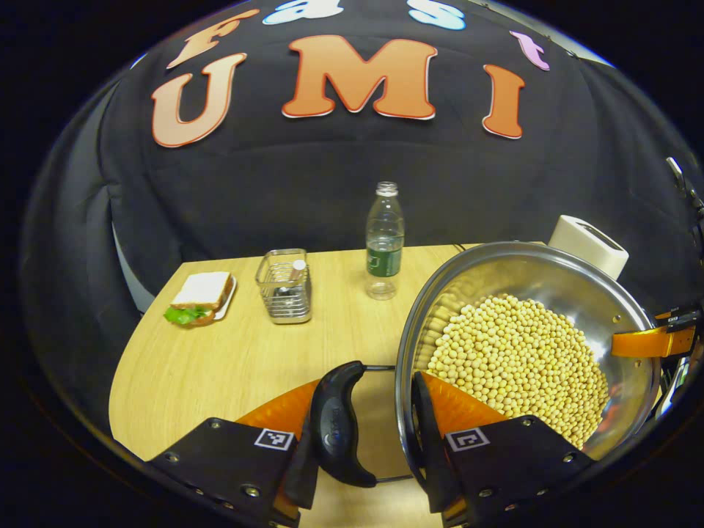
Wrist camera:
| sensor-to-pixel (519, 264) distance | 0.20 m |
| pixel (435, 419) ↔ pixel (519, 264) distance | 0.20 m |
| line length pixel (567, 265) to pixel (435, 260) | 0.34 m |
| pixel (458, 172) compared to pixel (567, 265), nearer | pixel (567, 265) |
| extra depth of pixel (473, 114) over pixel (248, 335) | 0.08 m |
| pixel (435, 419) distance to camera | 0.08 m |
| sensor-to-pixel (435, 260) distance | 0.51 m |
